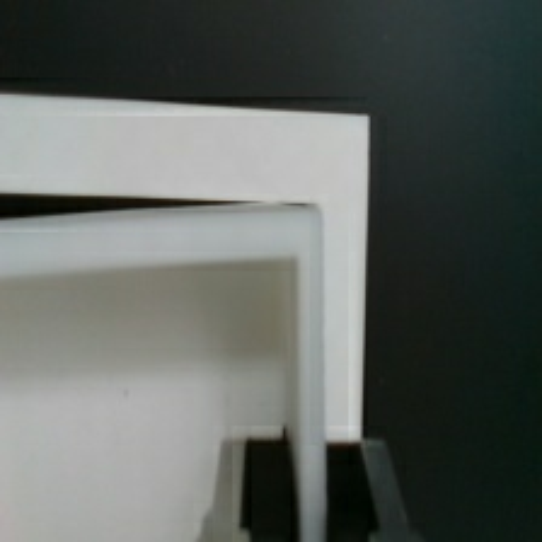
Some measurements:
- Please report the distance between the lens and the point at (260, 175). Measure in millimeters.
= 148
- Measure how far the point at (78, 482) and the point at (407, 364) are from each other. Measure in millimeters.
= 146
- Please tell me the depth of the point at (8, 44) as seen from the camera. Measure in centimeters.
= 16.6
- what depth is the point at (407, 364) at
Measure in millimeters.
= 189
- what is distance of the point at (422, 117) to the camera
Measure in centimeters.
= 18.4
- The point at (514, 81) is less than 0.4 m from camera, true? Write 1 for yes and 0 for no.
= 1
